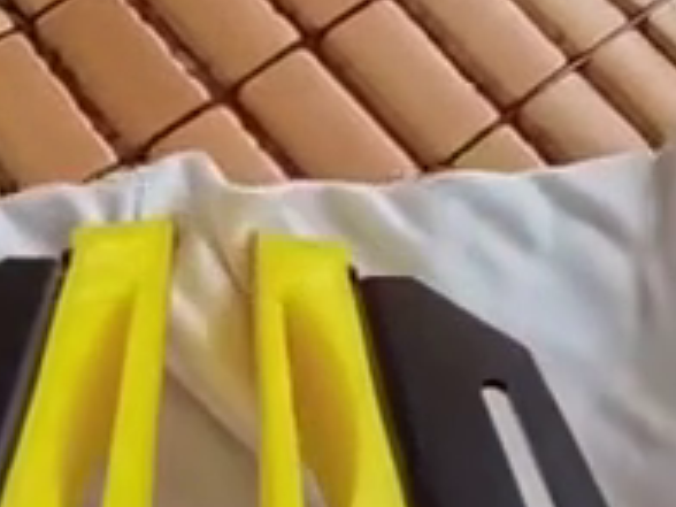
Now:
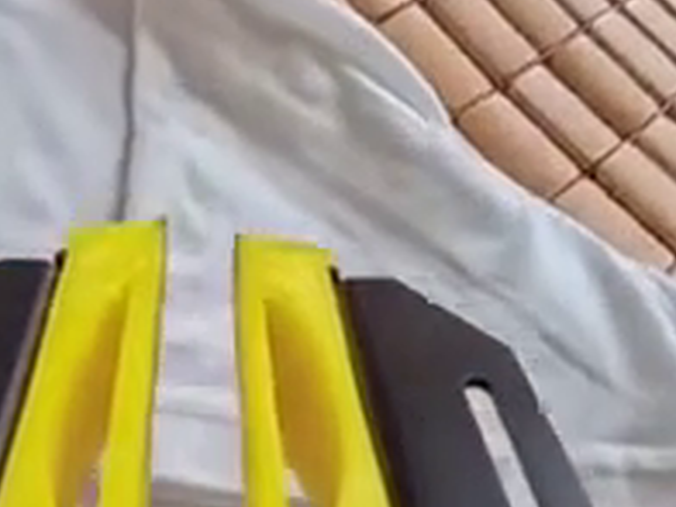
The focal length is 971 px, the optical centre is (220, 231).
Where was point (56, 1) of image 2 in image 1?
out of view
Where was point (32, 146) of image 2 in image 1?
out of view
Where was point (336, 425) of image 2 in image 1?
moved
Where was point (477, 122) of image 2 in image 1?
out of view
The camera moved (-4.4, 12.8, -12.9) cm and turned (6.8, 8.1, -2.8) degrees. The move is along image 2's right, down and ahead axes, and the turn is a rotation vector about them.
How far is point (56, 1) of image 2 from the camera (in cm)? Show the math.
In image 1: out of view, so can't triangulate
Depth by eye ≈ 26.5 cm
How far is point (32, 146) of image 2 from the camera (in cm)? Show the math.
In image 1: out of view, so can't triangulate
Depth by eye ≈ 23.8 cm
